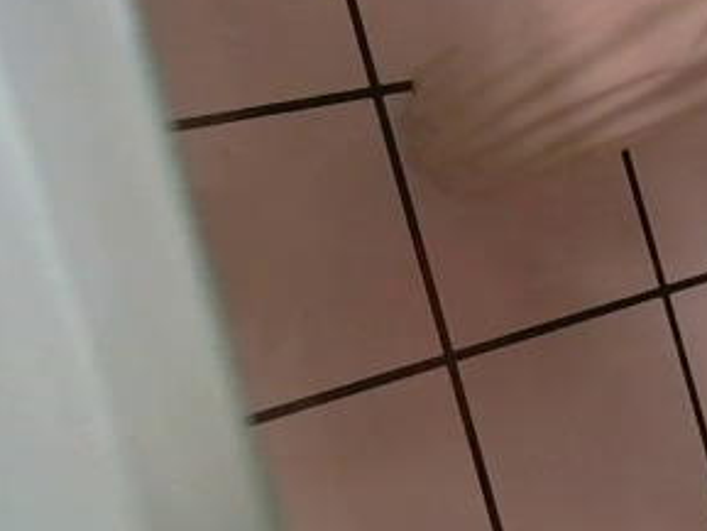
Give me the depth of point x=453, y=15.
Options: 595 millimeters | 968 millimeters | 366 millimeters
366 millimeters
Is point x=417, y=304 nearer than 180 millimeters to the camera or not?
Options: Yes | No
No
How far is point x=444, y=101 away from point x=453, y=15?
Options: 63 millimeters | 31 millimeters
63 millimeters
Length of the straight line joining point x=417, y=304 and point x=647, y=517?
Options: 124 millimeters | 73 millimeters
124 millimeters
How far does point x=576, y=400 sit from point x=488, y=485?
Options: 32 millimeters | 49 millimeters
49 millimeters
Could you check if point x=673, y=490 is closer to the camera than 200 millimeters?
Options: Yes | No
No
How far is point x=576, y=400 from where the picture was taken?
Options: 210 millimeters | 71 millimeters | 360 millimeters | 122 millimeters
360 millimeters
